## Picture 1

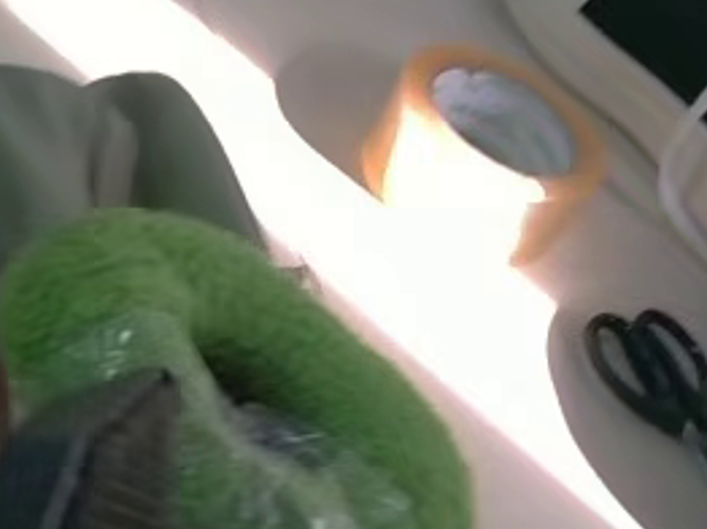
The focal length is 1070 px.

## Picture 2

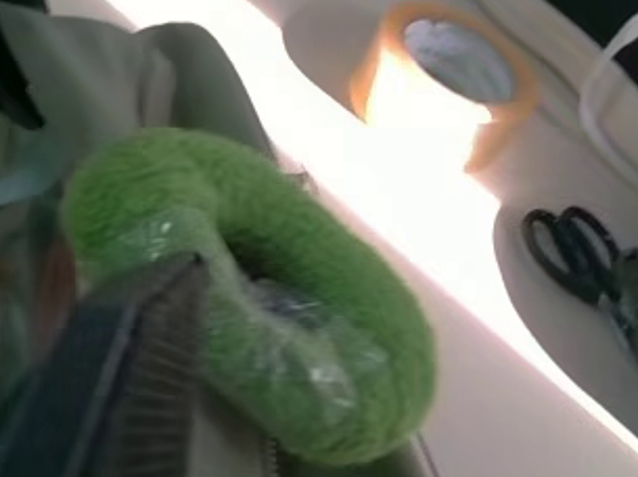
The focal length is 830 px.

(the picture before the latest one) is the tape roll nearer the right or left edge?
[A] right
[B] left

A

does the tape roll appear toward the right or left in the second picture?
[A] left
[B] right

B

